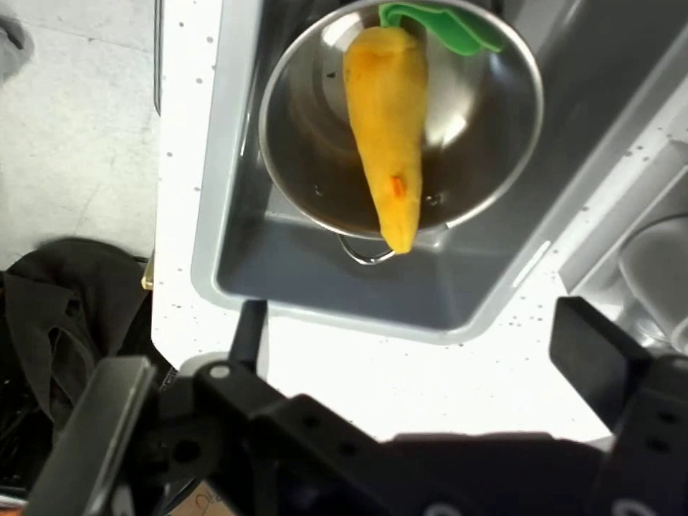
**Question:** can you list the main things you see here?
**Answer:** there's a carrot toy, a metal pot, a grey sink, a white speckled counter, some dark fabric and a black gripper.

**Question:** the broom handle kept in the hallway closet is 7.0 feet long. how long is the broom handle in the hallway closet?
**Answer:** 7.0 feet

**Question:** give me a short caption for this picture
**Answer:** a plush carrot rests in a shiny metal pot inside a grey sink.

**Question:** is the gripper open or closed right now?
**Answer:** it's open, with its fingers spread wide apart.

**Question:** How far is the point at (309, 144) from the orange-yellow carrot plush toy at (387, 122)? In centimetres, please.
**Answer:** 5.5

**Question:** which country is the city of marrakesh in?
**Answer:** morocco

